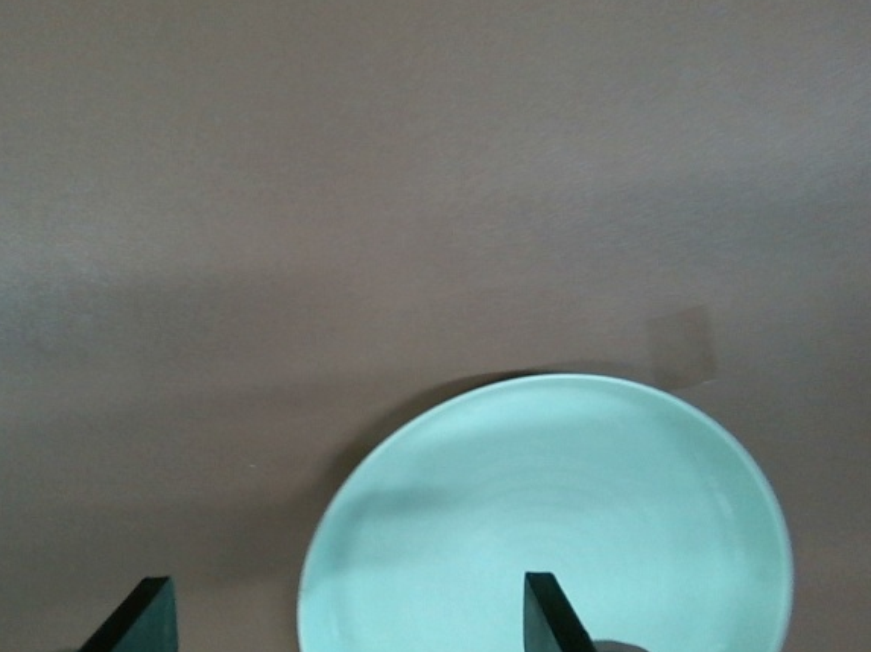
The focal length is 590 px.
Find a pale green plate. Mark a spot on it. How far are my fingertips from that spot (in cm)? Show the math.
Where the fingertips would meet: pixel (352, 586), depth ≈ 16.4 cm
Pale green plate: pixel (552, 557), depth ≈ 23.0 cm
Forward = object depth - fingertip depth = 23.0 - 16.4 = 6.6 cm
Right of the fingertips ≈ 7.4 cm
Down from the fingertips ≈ 1.3 cm
Total distance = √(forward² + right² + down²) = √(6.6² + 7.4² + 1.3²) = 10.0 cm
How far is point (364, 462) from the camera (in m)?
0.211
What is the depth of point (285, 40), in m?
0.192
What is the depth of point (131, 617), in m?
0.128
